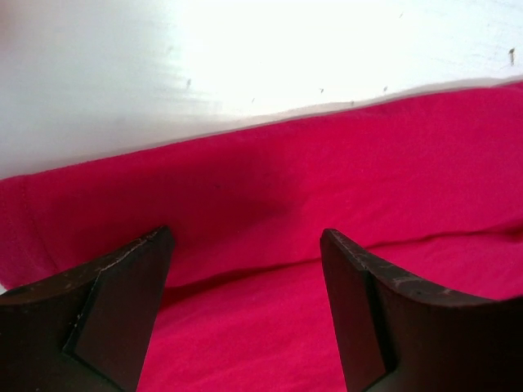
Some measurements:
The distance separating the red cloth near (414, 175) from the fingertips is 4in.
